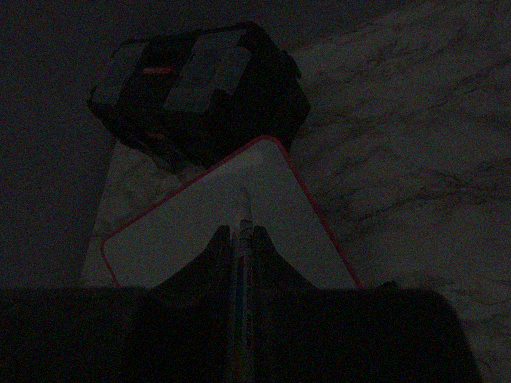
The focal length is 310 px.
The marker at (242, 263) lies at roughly 12.4 centimetres from the camera.
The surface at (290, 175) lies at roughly 40.2 centimetres from the camera.
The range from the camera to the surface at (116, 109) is 57.4 centimetres.
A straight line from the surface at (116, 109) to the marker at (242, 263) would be 54.9 centimetres long.
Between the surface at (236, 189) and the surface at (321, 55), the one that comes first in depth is the surface at (236, 189).
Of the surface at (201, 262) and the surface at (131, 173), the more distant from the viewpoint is the surface at (131, 173).
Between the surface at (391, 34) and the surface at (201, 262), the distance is 63.0 centimetres.
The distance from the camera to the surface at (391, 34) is 57.4 centimetres.
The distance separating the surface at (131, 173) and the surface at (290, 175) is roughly 58.2 centimetres.
